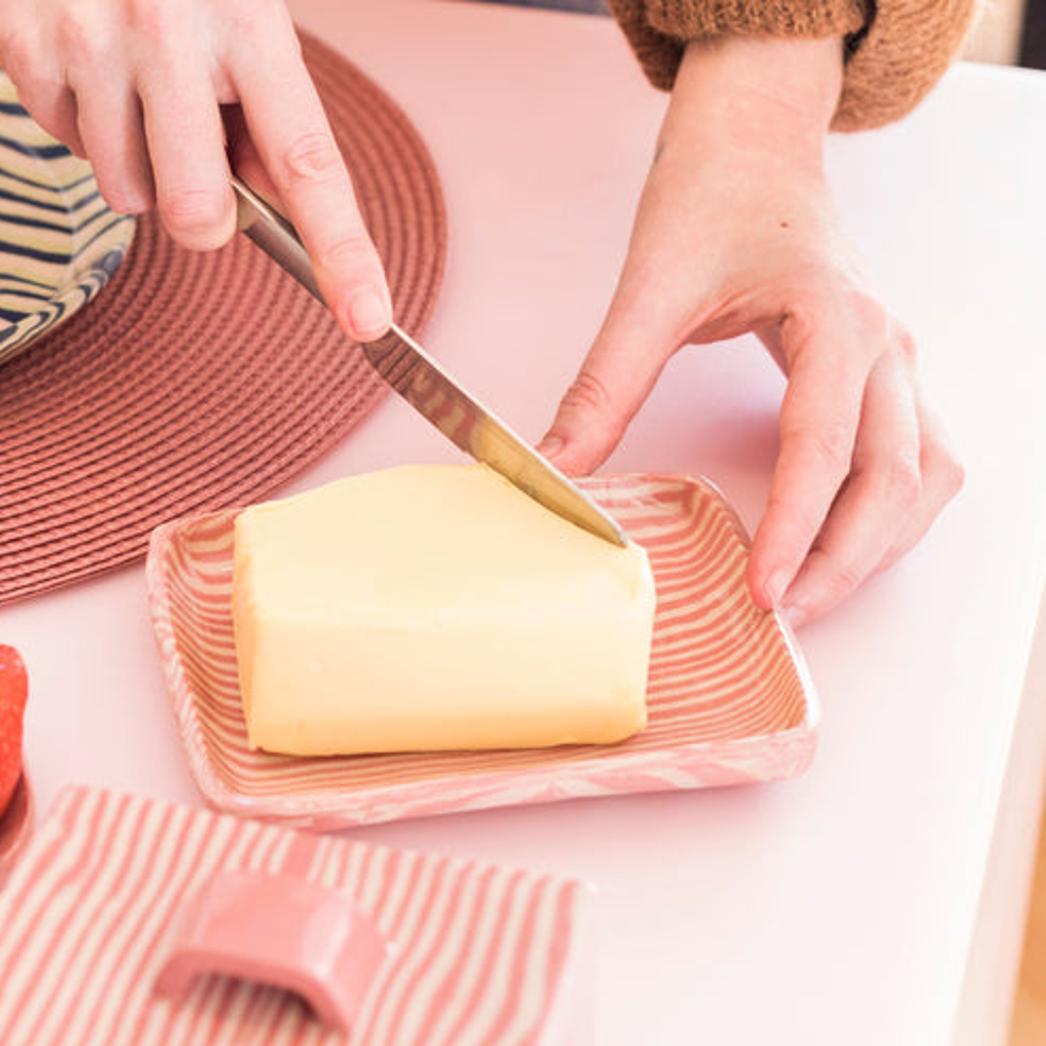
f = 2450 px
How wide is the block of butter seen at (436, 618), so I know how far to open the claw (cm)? Approximately 7.2 cm.
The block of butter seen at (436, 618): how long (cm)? Approximately 10.5 cm.
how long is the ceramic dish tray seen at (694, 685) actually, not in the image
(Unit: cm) Approximately 16.4 cm.
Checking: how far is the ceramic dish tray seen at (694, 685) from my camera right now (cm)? Approximately 65.2 cm.
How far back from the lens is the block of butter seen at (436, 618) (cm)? Approximately 61.5 cm.
